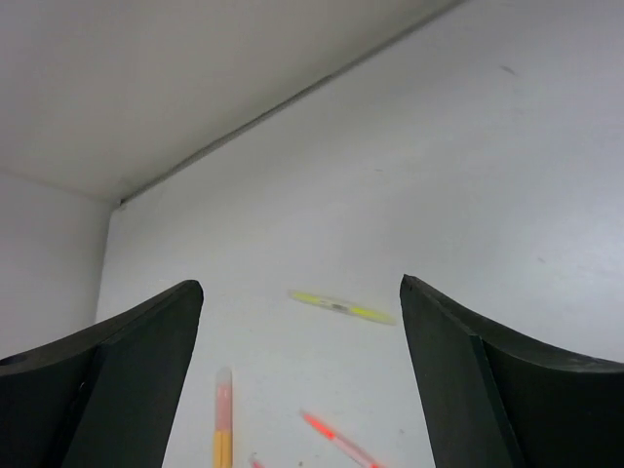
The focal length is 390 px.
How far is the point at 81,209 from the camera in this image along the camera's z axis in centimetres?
87.7

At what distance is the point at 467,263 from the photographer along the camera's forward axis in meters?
0.366

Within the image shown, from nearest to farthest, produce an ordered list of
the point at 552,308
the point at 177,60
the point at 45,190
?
1. the point at 552,308
2. the point at 177,60
3. the point at 45,190

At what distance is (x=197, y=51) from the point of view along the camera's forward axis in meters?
0.534

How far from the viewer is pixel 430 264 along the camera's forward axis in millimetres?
388

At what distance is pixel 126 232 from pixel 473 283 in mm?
707

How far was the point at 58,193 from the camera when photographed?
33.35 inches

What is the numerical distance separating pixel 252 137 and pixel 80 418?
59.4cm

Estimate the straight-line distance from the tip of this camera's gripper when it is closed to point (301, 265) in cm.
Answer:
34.0

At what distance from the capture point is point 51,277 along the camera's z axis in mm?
790

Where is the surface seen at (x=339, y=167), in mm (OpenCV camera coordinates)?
(33, -90, 498)

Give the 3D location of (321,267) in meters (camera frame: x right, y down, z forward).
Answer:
(0.009, 0.037, 0.470)

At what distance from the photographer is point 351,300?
1.415 ft

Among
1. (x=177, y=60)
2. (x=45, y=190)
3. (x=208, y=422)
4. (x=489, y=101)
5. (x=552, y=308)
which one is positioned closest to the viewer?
(x=552, y=308)

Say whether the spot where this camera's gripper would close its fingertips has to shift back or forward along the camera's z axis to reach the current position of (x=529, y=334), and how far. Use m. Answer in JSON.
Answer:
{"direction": "forward", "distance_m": 0.169}

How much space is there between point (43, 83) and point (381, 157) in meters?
0.511

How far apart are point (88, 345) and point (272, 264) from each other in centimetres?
43.7

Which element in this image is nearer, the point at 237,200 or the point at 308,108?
the point at 308,108

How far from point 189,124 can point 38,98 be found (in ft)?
0.744

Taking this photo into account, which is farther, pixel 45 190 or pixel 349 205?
pixel 45 190

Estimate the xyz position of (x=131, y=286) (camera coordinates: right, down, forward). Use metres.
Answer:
(-0.350, 0.094, 0.733)

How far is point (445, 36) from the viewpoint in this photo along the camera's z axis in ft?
1.497

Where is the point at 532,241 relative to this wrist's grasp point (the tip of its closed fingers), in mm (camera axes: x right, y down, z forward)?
(198, -15, 188)

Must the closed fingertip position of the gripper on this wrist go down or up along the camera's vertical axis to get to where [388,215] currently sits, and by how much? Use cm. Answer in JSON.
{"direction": "up", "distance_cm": 4.3}

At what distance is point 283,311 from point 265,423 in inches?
5.22

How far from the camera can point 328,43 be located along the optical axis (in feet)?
1.771
